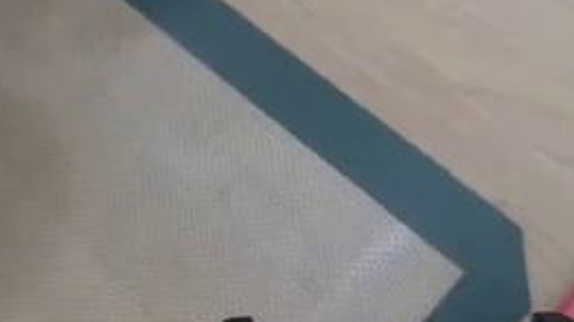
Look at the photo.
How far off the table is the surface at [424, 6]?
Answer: 0 mm
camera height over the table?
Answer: 256 mm
